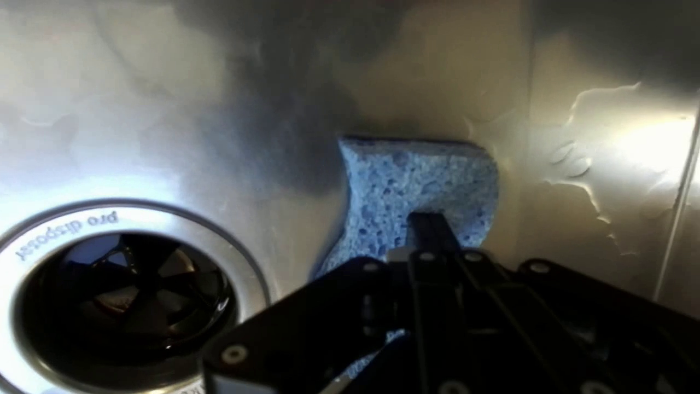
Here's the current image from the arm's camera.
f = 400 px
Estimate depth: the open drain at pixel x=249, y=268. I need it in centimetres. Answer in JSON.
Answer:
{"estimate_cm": 17.9}
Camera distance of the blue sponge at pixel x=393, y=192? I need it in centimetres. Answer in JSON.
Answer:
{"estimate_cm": 16.5}
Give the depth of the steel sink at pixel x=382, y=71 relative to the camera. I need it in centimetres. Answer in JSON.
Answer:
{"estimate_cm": 15.5}
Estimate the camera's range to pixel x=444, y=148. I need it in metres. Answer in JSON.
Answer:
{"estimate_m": 0.168}
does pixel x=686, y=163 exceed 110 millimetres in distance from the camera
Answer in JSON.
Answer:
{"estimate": true}
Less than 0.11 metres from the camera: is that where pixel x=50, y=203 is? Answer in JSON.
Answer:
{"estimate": false}
